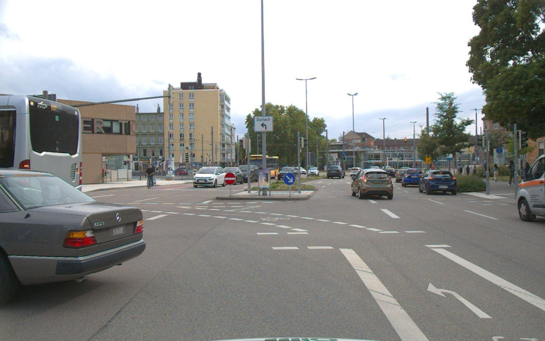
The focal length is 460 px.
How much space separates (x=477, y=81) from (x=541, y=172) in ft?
79.8

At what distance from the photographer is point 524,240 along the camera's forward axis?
388 inches

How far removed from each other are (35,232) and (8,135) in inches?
355

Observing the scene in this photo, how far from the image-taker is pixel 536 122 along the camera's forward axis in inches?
1222

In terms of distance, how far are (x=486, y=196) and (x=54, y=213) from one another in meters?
23.8

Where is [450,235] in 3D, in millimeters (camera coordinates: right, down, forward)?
(4029, 1492, 10633)

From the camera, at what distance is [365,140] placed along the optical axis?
78.3 meters

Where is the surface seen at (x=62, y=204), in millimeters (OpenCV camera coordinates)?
(-2678, 438, 5727)

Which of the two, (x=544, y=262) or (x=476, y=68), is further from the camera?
(x=476, y=68)

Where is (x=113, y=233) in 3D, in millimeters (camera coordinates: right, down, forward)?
(-1798, 684, 5042)

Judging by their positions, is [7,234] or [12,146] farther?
[12,146]

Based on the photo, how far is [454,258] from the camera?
788cm

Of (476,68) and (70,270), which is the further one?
(476,68)

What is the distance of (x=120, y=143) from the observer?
46.0m

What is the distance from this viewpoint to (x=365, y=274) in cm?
668

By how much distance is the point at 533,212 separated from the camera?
1330cm

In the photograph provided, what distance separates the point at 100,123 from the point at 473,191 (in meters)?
34.1

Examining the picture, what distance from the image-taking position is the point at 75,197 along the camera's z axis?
6.14 m

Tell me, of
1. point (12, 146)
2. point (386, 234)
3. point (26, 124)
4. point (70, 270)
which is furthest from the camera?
point (12, 146)

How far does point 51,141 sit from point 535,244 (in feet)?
39.7

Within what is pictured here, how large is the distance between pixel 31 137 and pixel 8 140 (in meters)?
1.00

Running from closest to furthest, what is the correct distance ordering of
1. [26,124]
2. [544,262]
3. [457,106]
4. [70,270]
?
[70,270]
[544,262]
[26,124]
[457,106]

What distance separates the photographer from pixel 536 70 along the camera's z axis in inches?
1157
